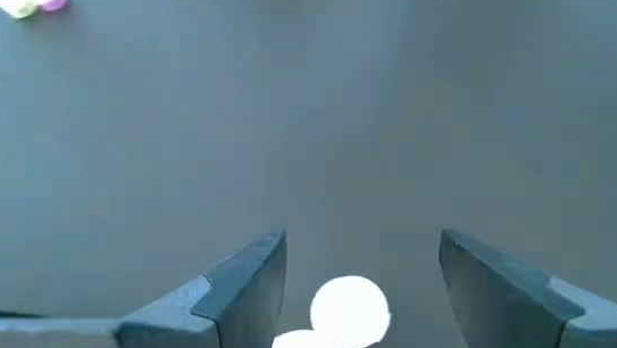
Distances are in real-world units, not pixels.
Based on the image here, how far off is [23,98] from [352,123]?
239 mm

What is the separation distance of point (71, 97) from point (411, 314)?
0.272m

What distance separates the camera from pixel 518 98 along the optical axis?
0.767ft

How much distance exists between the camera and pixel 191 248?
0.714 ft

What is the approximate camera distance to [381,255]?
0.668 ft

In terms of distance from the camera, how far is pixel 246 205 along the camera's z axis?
0.738ft

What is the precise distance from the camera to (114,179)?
0.242 meters

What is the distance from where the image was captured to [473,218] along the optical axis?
0.206 meters

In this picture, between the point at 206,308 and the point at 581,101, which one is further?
the point at 581,101

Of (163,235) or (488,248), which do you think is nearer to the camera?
(488,248)

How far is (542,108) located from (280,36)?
0.187m

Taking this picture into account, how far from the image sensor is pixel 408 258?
201 mm

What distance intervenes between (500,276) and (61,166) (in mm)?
270

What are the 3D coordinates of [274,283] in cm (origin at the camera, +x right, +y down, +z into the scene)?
(-0.8, 2.8, 9.2)

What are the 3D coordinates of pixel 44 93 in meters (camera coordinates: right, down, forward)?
(-0.191, -0.058, 0.277)

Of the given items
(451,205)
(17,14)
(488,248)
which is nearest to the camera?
(488,248)

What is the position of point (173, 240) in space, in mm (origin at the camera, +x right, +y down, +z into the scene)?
(-80, 40, 221)

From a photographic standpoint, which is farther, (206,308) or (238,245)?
(238,245)

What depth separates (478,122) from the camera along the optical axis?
0.754 feet

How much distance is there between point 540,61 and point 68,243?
325 mm

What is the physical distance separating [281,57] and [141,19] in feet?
0.394

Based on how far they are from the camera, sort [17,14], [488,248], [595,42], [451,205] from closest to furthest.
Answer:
[488,248] → [451,205] → [595,42] → [17,14]

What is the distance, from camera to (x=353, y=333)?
13.3cm
